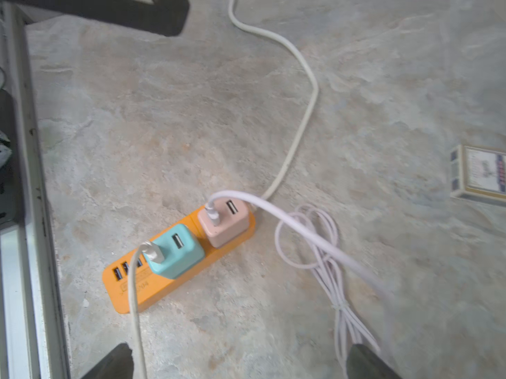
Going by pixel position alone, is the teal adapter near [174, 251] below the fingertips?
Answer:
no
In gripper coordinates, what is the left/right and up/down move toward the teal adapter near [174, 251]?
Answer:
5.7cm to the left, then 2.3cm down
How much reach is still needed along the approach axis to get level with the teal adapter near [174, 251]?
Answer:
10.5cm
